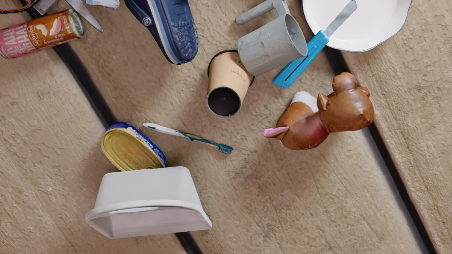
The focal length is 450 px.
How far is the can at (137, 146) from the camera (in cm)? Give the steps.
Opposite edges: (113, 123), (159, 168)
Real span across the view ≈ 12.7 cm
Span in pixels = √((159 - 113)² + (168 - 123)²) = 64 px
Depth = focal length × real span / span in pixels = 450 × 12.7 / 64 = 89.3 cm
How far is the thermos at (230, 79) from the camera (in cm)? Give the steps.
Opposite edges: (230, 49), (230, 116)
Real span across the view ≈ 12.2 cm
Span in pixels = 116 - 49 = 67 px
Depth = focal length × real span / span in pixels = 450 × 12.2 / 67 = 81.9 cm
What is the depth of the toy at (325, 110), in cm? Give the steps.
Opposite edges: (263, 136), (368, 89)
Real span across the view ≈ 21.8 cm
Span in pixels = √((368 - 263)² + (136 - 89)²) = 115 px
Depth = focal length × real span / span in pixels = 450 × 21.8 / 115 = 85.3 cm
